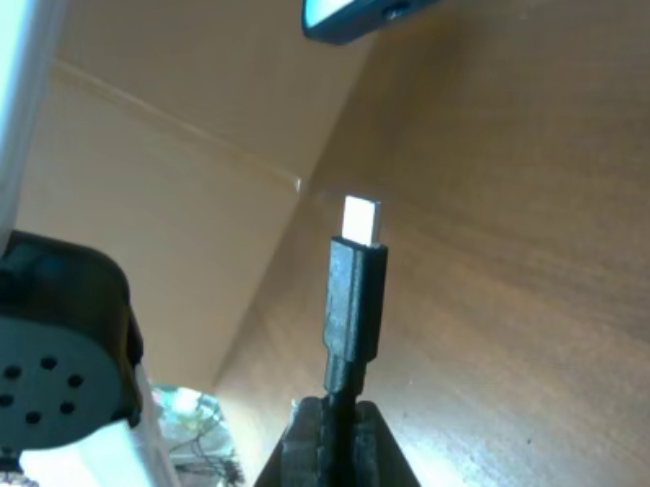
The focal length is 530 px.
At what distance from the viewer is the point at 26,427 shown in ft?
0.748

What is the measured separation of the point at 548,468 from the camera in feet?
1.107

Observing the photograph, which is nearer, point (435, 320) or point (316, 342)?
point (435, 320)

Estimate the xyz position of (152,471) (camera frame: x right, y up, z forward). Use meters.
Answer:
(-0.089, -0.118, 0.279)

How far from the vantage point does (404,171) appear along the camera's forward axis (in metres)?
0.641

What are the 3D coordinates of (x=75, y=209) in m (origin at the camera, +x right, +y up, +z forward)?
(-0.373, 0.052, 0.806)

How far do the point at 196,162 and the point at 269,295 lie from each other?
0.793 ft

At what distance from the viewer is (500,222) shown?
461mm

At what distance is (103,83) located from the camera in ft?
2.536

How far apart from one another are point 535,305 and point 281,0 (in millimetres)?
642

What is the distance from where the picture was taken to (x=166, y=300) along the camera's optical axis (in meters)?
0.885

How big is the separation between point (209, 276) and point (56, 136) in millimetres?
312

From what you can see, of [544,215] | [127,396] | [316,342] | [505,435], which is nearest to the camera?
[127,396]

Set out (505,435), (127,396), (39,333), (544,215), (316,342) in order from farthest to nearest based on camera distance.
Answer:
(316,342) > (544,215) > (505,435) > (127,396) > (39,333)

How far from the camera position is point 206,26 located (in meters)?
0.795

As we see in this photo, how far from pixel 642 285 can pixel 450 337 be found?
173 millimetres

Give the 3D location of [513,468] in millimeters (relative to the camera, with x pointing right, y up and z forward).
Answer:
(130, -154, 359)

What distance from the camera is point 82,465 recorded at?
0.260m

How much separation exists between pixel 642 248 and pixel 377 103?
1.710 feet

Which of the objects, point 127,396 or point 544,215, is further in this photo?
point 544,215

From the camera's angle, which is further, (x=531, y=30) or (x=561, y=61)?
(x=531, y=30)

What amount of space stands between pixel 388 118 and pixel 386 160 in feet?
0.263

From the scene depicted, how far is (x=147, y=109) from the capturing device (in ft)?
2.626
